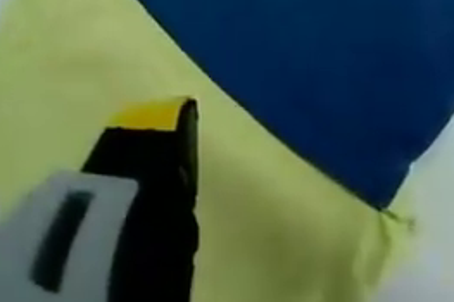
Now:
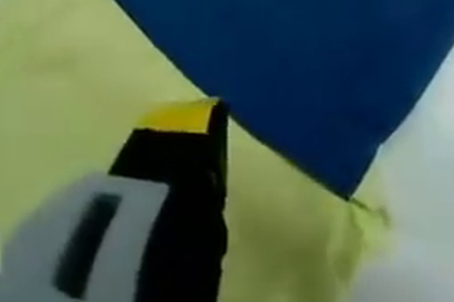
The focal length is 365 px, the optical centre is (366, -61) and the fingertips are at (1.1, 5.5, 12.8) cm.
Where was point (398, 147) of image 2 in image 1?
[430, 164]
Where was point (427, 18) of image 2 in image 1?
out of view
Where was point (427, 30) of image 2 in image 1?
out of view
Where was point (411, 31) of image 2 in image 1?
[443, 53]
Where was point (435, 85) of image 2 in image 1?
out of view
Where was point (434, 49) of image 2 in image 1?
out of view
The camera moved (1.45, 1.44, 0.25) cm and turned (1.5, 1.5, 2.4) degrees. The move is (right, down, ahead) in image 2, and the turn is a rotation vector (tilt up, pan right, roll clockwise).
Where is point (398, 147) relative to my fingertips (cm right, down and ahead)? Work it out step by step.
Match in image 1: (430, 164)
Lens distortion: too large to triangulate
Depth by eye ≈ 13.5 cm
Right of the camera ≈ 1.3 cm
Down from the camera ≈ 8.7 cm
From the fingertips = (right, down, depth) - fingertips = (1.3, 8.7, 13.5) - (1.1, 5.5, 12.8) = (0.2, 3.2, 0.7) cm
Between the fingers? no
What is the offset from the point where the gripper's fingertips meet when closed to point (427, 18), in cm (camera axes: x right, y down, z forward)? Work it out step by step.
Match in image 1: out of view, so can't triangulate
Depth by eye ≈ 16.2 cm
Right of the camera = (x - centre x) · depth / focal length = (427 - 366) · 16.2 / 365 = 2.7 cm
Down from the camera = (y - centre y) · depth / focal length = (18 - (-61)) · 16.2 / 365 = 3.5 cm
From the fingertips = (right, down, depth) - fingertips = (2.7, 3.5, 16.2) - (1.1, 5.5, 12.8) = (1.6, -2.0, 3.4) cm
Between the fingers? no
